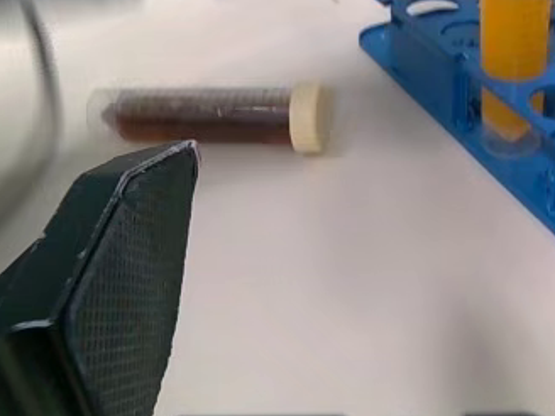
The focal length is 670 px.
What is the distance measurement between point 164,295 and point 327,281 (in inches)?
6.80

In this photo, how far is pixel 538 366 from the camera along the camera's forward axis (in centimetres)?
21.6

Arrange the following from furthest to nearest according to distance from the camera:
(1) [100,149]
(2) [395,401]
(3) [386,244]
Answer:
(1) [100,149], (3) [386,244], (2) [395,401]

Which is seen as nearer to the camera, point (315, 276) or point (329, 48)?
point (315, 276)

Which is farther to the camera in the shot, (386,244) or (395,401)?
(386,244)

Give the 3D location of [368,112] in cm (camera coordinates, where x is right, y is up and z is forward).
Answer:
(4.7, 5.0, 34.4)

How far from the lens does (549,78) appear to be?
10.37 inches

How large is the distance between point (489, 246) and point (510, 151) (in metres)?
0.051

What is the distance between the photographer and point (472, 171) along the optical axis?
298 millimetres

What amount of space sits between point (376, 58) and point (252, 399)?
22.4 centimetres

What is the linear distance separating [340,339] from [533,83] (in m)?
0.130

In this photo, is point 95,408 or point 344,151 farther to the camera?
point 344,151

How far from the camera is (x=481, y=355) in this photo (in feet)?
0.732

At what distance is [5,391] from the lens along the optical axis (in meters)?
0.065

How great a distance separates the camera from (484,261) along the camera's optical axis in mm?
256

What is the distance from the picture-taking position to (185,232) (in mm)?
101

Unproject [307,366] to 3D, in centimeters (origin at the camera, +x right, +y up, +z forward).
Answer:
(1.1, -5.3, 23.1)

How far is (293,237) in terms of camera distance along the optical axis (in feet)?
0.918

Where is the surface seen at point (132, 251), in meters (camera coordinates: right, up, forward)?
(-0.017, -0.005, 0.080)

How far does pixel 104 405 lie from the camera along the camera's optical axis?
0.072 m

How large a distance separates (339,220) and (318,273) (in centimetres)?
3.2

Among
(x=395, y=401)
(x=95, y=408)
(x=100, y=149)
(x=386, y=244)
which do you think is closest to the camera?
(x=95, y=408)

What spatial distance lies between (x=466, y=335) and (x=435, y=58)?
0.150 metres
